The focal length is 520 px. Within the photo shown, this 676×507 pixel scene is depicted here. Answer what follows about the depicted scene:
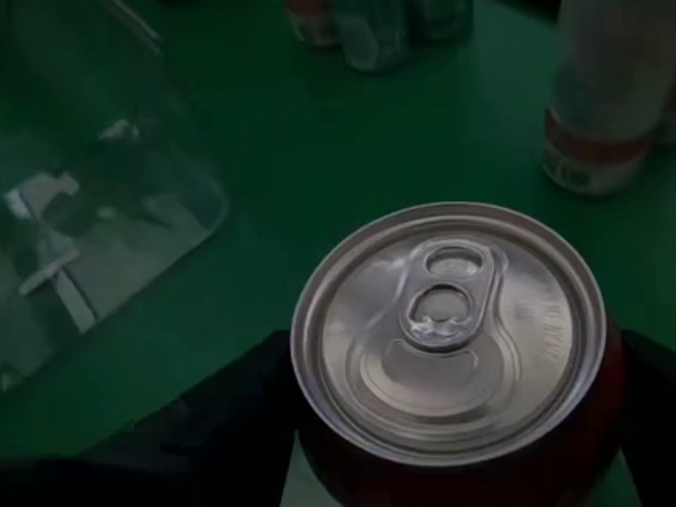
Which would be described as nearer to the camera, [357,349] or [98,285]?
[357,349]

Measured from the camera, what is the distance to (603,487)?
21.0 cm

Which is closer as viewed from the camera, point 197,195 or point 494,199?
point 494,199

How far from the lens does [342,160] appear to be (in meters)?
0.343

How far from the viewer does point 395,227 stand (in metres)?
0.095

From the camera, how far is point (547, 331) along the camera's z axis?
0.248 feet

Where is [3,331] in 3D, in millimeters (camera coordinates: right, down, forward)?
(-199, 47, 331)

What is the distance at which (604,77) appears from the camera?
0.702ft

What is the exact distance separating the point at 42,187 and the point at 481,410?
402 millimetres

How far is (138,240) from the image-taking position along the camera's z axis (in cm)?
34.6

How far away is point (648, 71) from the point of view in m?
0.206

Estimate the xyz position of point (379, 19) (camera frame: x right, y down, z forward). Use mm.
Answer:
(28, -152, 339)

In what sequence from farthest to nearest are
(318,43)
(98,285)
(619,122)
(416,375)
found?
(318,43) → (98,285) → (619,122) → (416,375)

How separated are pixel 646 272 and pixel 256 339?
0.688 feet

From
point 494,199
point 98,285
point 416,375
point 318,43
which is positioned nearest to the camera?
point 416,375

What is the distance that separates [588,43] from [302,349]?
19.1 cm

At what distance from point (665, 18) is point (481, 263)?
0.549 feet

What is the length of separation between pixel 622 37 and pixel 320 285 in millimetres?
181

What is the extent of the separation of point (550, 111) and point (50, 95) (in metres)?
0.400

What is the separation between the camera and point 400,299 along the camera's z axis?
84 mm

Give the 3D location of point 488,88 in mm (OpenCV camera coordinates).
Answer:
(103, -112, 347)

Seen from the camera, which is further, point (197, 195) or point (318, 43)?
point (318, 43)

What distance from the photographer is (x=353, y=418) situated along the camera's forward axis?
75 mm
